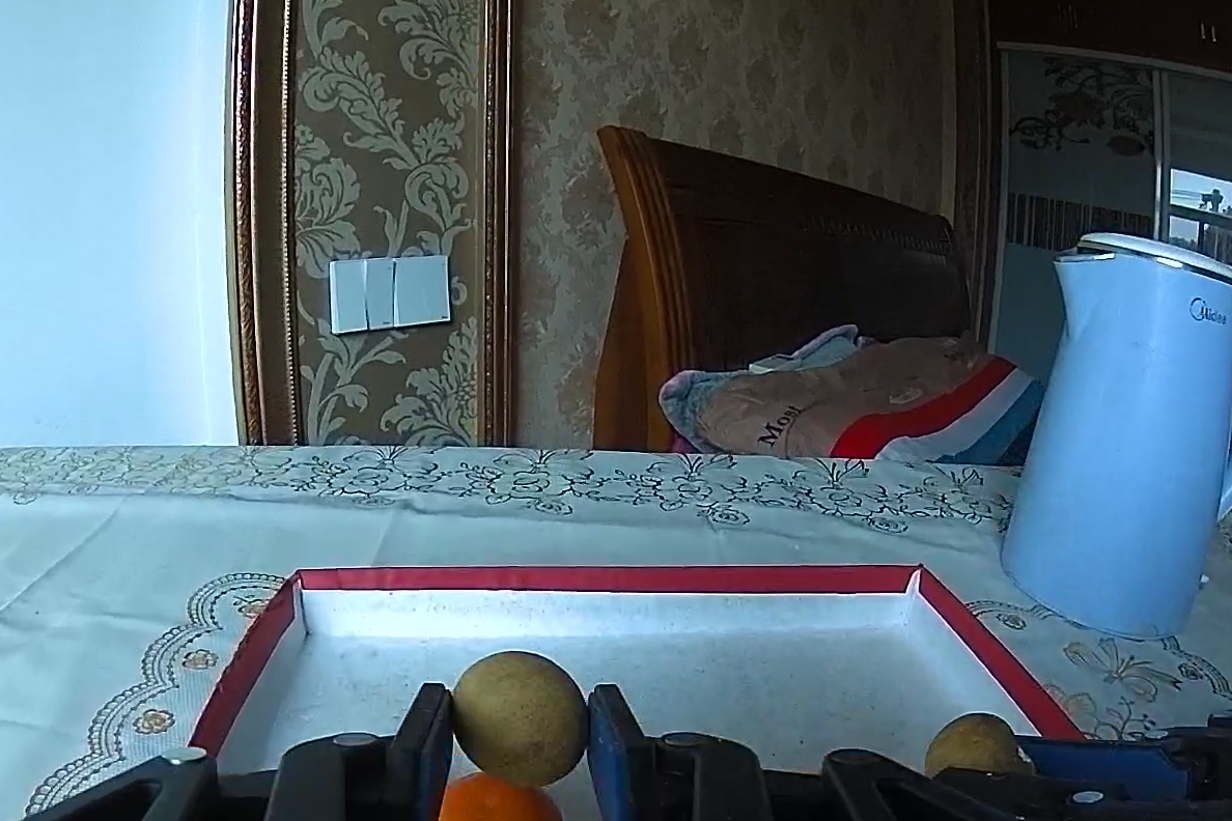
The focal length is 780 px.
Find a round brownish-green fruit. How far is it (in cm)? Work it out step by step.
Pixel: (518, 708)
Edges: (520, 651), (520, 785)
Size in pixels = 785 - 651 = 134 px
True size: about 2.6 cm
Distance from the camera = focal length * true size / size in pixels = 780 * 2.6 / 134 = 15.1 cm
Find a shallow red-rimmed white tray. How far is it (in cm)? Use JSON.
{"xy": [794, 661], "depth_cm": 34.5}
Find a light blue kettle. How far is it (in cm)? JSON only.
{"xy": [1135, 475], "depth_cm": 34.7}
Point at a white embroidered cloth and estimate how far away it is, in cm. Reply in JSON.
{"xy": [17, 624], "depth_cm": 35.6}
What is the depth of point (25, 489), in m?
0.531
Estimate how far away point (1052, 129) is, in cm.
257.6
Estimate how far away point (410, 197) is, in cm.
93.5
